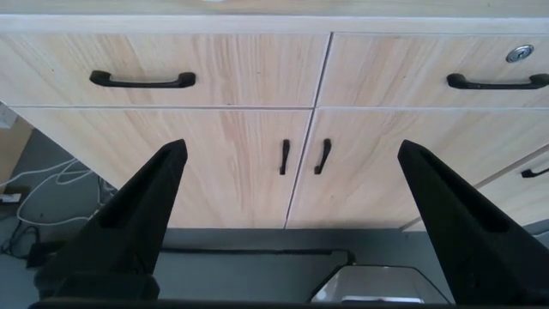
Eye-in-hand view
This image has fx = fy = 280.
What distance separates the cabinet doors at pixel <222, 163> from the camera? approximately 57.9 centimetres
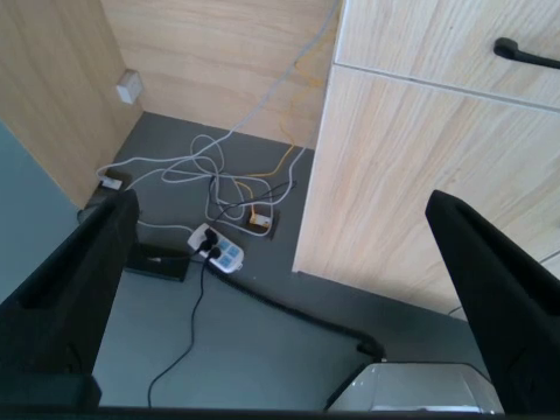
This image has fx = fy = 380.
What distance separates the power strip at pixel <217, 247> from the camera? approximately 111.8 centimetres
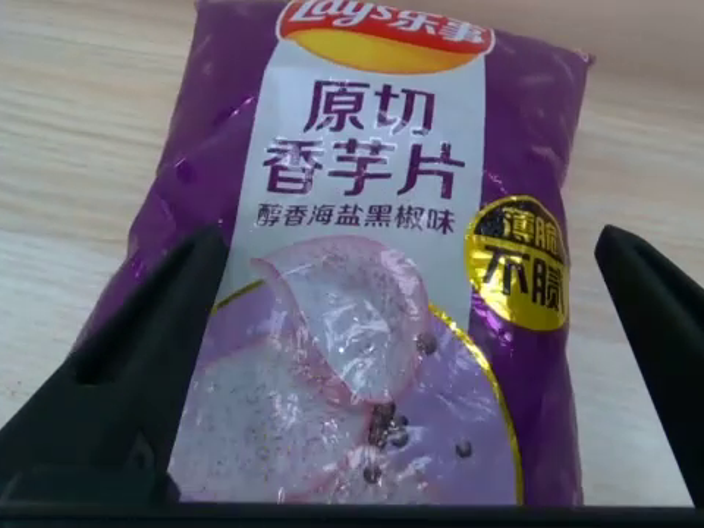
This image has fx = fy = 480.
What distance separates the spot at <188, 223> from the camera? approximately 12.2 centimetres
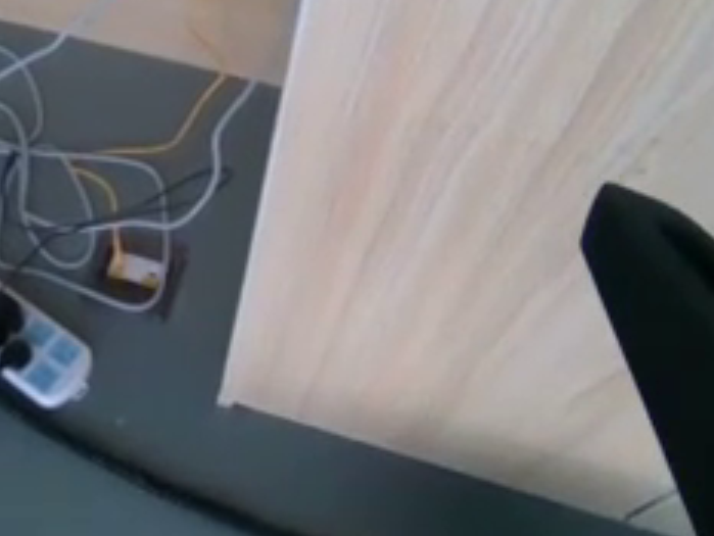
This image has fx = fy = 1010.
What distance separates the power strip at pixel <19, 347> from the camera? approximately 107.5 centimetres
